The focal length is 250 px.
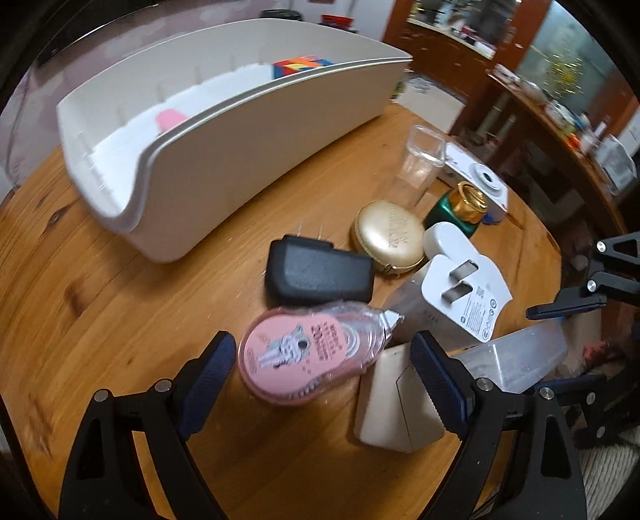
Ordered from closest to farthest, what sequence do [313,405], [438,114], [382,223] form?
1. [313,405]
2. [382,223]
3. [438,114]

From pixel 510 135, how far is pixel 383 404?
3.162 ft

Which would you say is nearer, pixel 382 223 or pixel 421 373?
pixel 421 373

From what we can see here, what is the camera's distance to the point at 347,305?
0.12 m

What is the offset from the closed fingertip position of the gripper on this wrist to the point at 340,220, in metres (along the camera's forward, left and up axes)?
(0.039, -0.014, 0.068)

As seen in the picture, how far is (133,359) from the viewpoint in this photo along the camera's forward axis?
0.351 ft

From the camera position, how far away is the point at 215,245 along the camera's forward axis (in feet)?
0.48

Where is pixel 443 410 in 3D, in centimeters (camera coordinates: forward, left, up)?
(7.0, -4.5, -5.2)

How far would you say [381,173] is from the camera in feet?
0.66

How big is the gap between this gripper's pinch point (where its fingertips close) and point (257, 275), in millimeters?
50

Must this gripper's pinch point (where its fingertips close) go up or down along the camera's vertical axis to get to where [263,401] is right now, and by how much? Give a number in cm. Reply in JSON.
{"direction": "down", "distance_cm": 3.6}

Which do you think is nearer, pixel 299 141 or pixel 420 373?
pixel 420 373

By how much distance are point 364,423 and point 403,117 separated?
0.32 m

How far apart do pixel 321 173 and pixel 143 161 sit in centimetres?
14.2

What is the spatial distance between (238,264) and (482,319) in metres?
0.14

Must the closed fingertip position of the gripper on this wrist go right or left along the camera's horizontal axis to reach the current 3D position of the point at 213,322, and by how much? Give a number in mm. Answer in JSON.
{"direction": "left", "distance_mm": 60}

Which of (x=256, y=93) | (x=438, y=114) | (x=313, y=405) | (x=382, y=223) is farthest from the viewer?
(x=438, y=114)

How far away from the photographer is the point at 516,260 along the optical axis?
0.620 feet

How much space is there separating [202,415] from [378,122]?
29.8 cm

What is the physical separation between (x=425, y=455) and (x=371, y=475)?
1.46 inches

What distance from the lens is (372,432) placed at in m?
0.10

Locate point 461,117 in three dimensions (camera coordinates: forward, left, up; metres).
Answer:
(1.199, -0.928, 0.988)

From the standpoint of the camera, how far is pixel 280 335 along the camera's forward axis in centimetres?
10.8

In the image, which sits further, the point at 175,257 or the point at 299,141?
the point at 299,141

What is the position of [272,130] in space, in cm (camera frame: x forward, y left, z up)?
(12.0, 2.7, 7.6)

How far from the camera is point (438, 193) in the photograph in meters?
0.20

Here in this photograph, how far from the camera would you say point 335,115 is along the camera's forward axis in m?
0.16
